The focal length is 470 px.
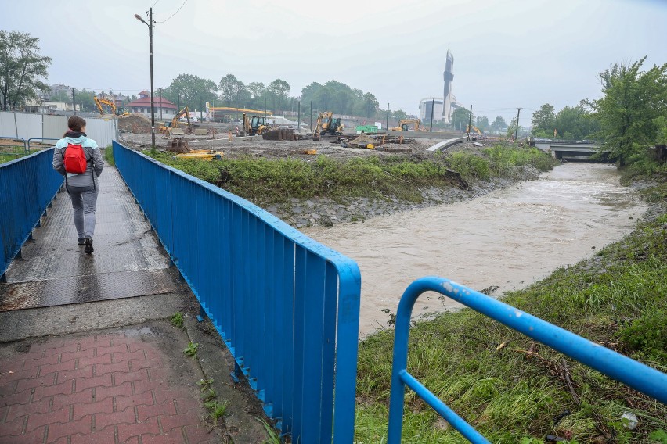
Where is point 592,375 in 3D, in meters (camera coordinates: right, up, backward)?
(2.12, -1.26, -3.81)

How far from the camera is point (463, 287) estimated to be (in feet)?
4.75

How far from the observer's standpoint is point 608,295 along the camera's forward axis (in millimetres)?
5750

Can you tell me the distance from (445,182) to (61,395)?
1961 centimetres

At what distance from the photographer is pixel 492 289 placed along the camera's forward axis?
27.4 feet

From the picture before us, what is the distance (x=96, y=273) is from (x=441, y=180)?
1738 cm

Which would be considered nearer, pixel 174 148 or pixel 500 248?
pixel 500 248

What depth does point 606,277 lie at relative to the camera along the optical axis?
6.70m

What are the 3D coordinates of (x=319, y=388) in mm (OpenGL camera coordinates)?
(-67, -775, -2160)

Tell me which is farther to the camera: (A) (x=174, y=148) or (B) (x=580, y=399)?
(A) (x=174, y=148)

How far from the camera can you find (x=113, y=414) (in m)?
3.01

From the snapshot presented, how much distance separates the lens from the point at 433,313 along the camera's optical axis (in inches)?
272

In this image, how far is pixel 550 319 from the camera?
213 inches

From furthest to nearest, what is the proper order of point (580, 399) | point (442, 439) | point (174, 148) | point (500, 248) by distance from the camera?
point (174, 148)
point (500, 248)
point (580, 399)
point (442, 439)

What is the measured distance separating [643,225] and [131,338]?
13555 millimetres

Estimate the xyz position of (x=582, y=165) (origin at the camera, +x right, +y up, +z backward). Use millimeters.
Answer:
(25454, 5794, -47531)

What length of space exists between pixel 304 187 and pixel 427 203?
18.0 feet

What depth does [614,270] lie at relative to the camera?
7242 millimetres

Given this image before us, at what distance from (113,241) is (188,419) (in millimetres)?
5053

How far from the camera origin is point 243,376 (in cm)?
340

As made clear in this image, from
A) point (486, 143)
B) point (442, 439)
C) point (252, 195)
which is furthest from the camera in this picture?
point (486, 143)

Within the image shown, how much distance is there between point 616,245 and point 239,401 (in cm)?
946

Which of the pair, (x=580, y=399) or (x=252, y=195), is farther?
(x=252, y=195)
